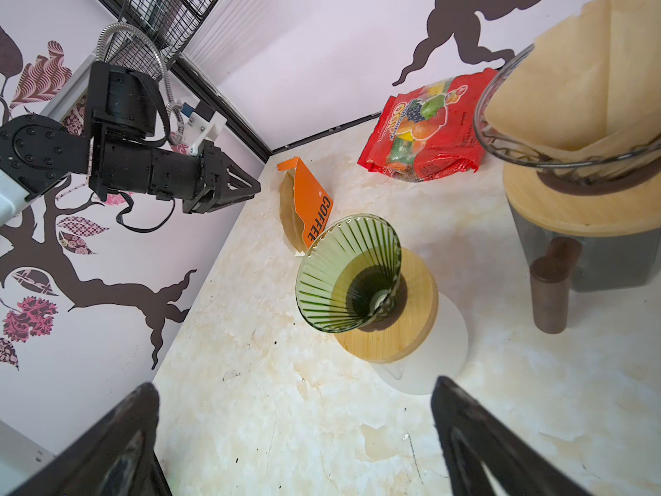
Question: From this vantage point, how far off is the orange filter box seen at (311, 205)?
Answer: ~47.3 centimetres

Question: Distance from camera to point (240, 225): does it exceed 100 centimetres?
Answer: No

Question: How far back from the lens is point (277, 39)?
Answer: ~55.2 centimetres

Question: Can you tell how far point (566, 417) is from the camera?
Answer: ~23.5 centimetres

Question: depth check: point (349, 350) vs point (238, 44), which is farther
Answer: Point (238, 44)

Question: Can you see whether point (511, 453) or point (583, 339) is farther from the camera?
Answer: Point (583, 339)

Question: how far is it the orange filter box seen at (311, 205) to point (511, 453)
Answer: ~42.4 centimetres

